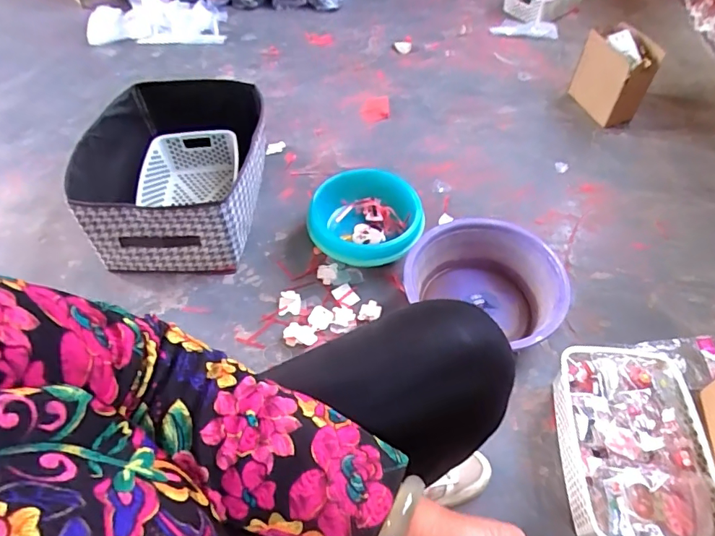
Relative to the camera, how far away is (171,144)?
47.73 inches

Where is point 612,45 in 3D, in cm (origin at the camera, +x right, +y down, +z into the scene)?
(66.8, -58.4, 124.9)

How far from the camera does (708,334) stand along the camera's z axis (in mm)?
904

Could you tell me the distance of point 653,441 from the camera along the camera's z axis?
689mm

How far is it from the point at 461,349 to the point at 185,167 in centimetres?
107.2

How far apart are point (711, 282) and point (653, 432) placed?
478 millimetres

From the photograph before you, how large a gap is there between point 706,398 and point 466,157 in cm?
75.3

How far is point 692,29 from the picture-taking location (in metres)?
1.593

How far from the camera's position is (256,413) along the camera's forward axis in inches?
12.38

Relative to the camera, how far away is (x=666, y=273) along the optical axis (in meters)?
1.011

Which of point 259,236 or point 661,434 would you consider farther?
point 259,236

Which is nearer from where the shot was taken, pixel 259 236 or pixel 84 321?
pixel 84 321

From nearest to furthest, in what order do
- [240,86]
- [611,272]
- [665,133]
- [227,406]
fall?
[227,406] < [611,272] < [240,86] < [665,133]

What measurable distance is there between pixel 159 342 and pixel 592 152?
121.4cm

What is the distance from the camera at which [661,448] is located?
684 mm

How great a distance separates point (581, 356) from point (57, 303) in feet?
2.469

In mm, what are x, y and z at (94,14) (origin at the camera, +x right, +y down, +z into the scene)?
(-1114, -1071, 2072)

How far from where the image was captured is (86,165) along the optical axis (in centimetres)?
106.4

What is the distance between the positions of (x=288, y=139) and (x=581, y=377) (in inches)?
36.98

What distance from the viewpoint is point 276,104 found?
4.755 ft

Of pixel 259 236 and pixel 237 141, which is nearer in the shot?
pixel 259 236

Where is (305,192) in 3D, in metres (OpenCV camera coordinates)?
(-0.125, -0.183, 1.165)

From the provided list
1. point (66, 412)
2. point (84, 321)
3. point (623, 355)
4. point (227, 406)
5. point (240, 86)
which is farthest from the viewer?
point (240, 86)
